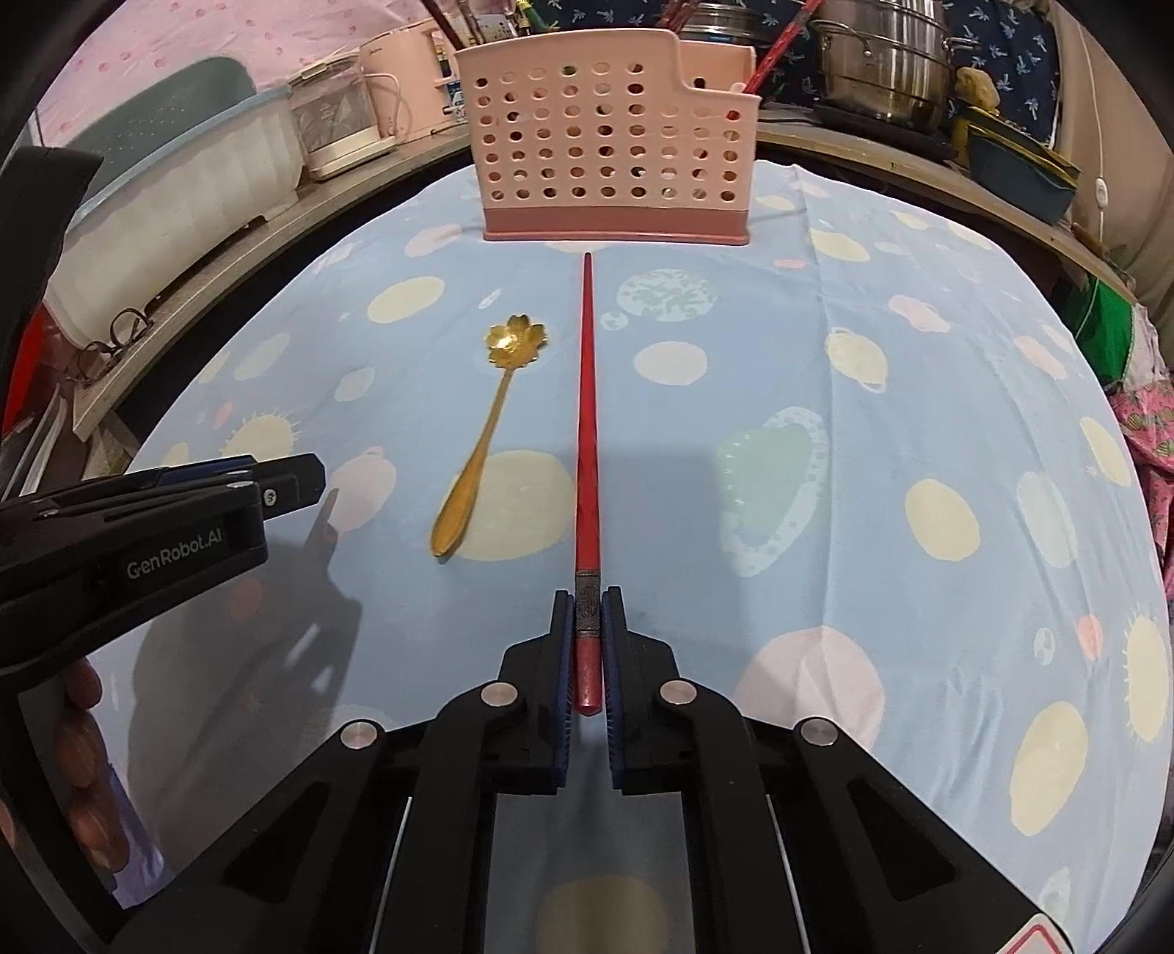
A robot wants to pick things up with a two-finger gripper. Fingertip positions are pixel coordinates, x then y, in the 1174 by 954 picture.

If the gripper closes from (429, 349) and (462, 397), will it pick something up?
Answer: No

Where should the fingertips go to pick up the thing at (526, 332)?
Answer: [[452, 360], [583, 333]]

